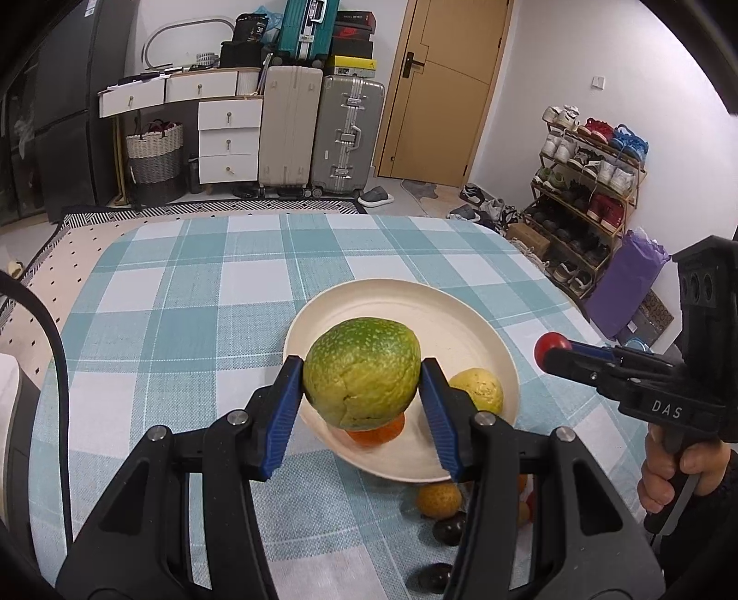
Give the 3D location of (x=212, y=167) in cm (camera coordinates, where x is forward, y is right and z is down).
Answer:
(132.2, -82.7, -67.5)

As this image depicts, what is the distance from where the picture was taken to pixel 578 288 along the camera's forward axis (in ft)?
4.162

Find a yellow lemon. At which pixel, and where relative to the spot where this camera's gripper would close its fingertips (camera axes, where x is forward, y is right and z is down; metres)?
(480, 390), offset (0.042, 0.082, 0.034)

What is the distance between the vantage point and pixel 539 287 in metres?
0.398

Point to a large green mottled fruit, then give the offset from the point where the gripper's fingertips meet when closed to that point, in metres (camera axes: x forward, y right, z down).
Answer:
[362,372], offset (-0.030, 0.001, -0.004)

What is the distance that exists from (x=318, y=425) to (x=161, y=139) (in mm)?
1601

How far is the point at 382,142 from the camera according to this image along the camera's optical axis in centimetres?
200.8

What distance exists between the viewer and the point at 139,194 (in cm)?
122.4

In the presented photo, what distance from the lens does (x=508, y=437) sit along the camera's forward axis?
6.8 centimetres

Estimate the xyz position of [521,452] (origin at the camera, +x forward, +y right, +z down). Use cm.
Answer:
(6.4, 4.8, 4.9)

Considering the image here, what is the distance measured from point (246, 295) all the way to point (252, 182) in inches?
58.17

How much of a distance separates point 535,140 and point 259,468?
239.1 centimetres

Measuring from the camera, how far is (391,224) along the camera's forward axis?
45.9cm

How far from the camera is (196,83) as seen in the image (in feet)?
3.177

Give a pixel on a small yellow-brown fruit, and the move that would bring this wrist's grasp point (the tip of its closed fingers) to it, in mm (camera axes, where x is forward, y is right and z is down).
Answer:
(438, 500), offset (2, 48, 94)

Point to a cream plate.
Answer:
[443, 314]

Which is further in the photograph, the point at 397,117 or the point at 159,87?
the point at 397,117

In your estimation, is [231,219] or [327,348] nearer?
[327,348]

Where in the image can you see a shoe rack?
(586, 194)

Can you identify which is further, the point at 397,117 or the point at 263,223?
the point at 397,117

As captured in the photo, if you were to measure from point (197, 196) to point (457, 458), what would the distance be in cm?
177.2

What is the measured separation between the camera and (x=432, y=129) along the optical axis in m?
2.015
